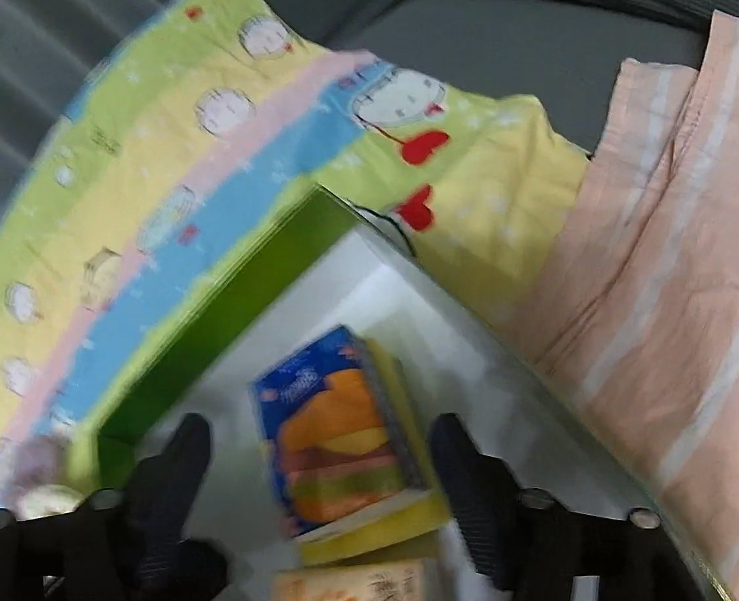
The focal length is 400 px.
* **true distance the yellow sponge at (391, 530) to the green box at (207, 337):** 5.2 in
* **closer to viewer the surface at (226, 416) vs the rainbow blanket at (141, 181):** The surface at (226, 416)
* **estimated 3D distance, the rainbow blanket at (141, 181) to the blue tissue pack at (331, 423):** 20.1 in
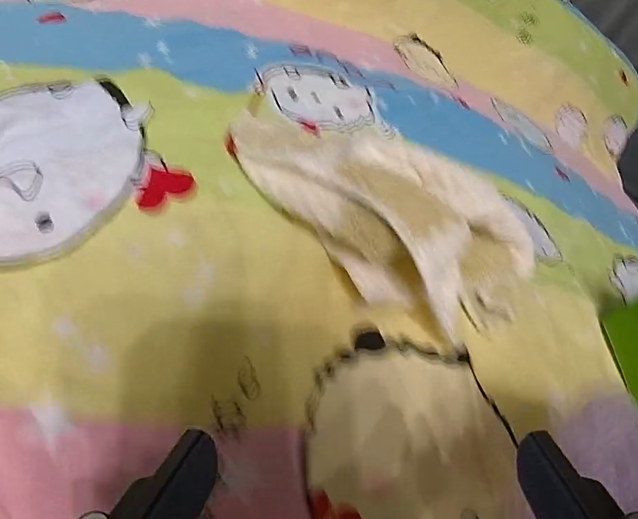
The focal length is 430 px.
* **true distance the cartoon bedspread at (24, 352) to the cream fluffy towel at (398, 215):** 6.7 in
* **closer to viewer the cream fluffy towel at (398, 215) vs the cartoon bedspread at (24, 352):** The cartoon bedspread
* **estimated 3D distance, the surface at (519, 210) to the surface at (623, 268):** 6.7 in
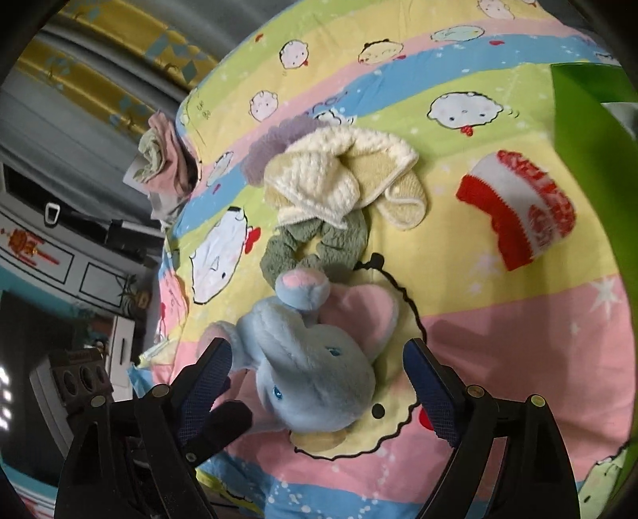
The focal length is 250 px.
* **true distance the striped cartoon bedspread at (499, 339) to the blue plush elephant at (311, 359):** 3.9 in
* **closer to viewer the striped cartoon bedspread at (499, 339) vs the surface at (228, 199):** The striped cartoon bedspread at (499, 339)
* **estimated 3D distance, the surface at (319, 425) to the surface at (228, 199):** 15.5 in
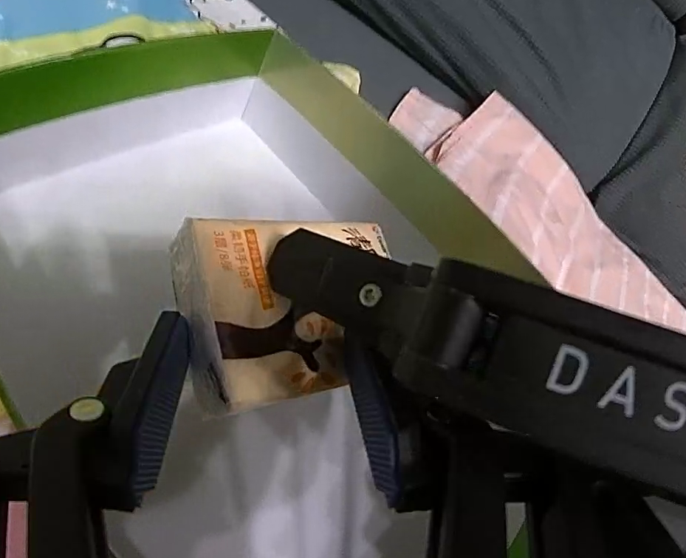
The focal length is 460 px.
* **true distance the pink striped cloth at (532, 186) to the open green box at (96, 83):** 17.6 in
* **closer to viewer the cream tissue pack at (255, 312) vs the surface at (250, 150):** The cream tissue pack at (255, 312)
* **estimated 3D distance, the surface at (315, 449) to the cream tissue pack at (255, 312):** 3.9 in
